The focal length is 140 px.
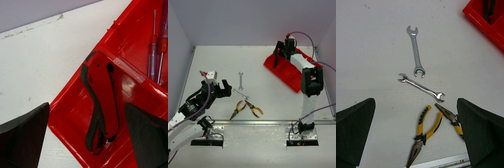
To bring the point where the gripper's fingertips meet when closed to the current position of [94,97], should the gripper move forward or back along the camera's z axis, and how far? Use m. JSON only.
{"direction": "forward", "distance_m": 0.037}

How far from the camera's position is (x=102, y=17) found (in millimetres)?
274

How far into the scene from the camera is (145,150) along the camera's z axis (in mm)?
95

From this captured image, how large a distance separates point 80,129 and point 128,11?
8.36 inches

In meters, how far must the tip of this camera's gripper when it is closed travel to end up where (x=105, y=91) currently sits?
0.06

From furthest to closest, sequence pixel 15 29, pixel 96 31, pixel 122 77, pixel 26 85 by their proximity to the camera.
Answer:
1. pixel 15 29
2. pixel 26 85
3. pixel 96 31
4. pixel 122 77

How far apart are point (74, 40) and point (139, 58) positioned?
136mm

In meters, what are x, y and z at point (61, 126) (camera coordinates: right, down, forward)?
(-0.042, 0.077, 0.250)

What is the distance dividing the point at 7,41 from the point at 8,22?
5.0 cm

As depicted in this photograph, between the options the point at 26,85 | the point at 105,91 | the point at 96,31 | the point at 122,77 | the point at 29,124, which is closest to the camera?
the point at 29,124

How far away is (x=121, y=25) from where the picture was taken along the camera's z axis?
18.9 cm

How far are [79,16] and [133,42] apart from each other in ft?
0.43

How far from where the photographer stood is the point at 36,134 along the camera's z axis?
0.11 m

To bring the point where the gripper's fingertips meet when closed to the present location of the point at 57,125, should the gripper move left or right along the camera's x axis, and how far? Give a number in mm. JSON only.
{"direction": "left", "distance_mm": 50}

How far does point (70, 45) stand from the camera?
0.959ft

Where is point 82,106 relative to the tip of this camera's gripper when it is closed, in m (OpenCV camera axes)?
(-0.006, 0.018, 0.116)

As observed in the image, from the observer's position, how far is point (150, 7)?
22.3cm

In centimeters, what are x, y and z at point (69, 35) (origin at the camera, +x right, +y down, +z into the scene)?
(-3.1, -10.5, 29.6)

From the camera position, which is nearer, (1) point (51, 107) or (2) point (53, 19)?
(1) point (51, 107)

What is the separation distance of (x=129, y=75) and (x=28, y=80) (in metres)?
0.24

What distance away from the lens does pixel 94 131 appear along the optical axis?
22.0 cm

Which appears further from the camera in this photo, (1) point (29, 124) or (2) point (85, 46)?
(2) point (85, 46)

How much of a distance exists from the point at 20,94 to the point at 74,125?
6.10 inches

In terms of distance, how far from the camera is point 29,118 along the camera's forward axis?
10.2 centimetres

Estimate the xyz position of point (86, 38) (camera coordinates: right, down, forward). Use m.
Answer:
(0.005, -0.092, 0.281)

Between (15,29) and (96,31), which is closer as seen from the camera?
(96,31)

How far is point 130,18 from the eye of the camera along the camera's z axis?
0.19 meters
